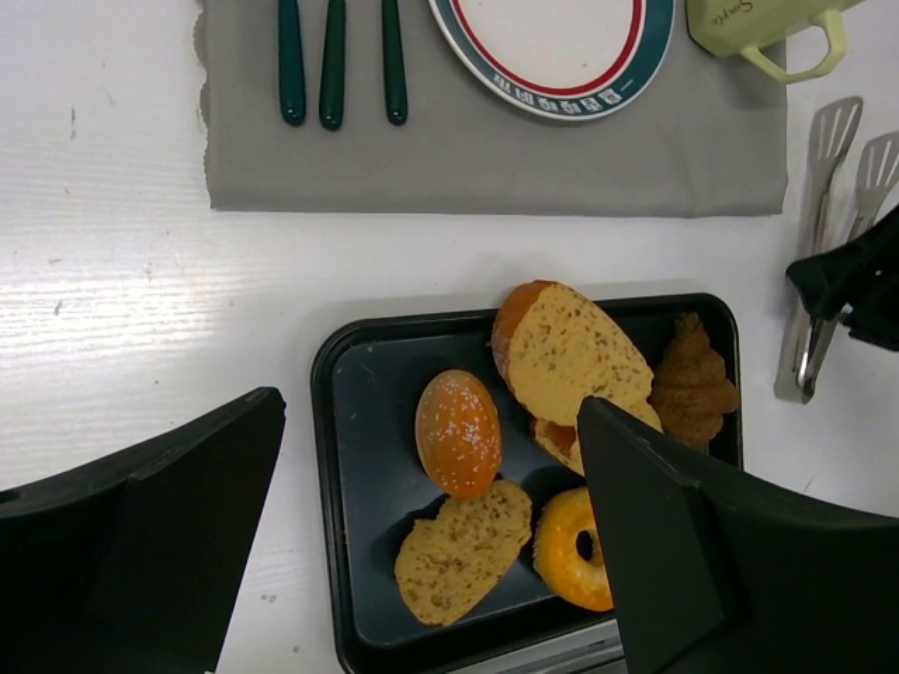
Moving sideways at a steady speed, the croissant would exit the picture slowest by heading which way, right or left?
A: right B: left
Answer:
B
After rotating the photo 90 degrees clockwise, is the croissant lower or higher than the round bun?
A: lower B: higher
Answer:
A
